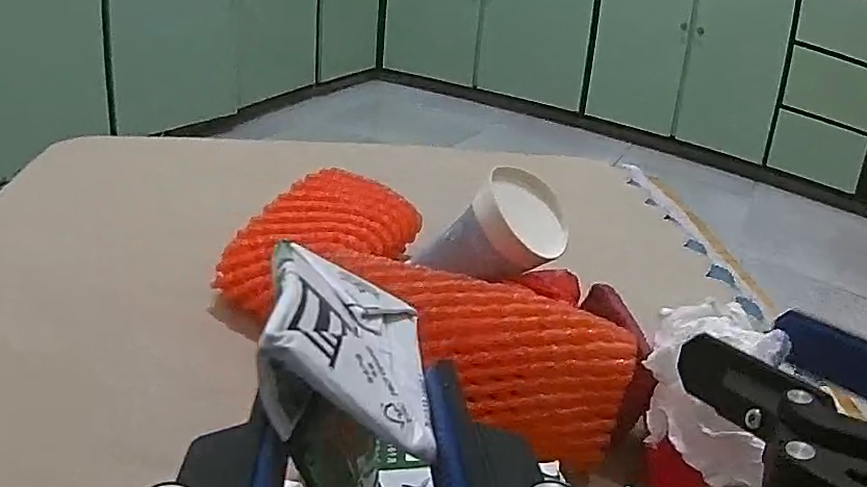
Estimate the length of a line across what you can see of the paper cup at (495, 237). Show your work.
Physical size ≈ 3.9 cm
Edges: (466, 210), (530, 269)
Size in the image = √((530 − 466)² + (269 − 210)²) = 87 px
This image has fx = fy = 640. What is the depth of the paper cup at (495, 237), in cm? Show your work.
Distance from the camera = focal length × physical size / size in the image = 640 × 3.9 / 87 = 28.7 cm
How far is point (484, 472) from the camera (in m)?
0.086
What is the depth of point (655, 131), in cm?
209.6
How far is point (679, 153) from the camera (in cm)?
205.6
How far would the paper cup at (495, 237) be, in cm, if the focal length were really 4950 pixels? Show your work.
Distance from the camera = focal length × physical size / size in the image = 4950 × 3.9 / 87 = 221.9 cm
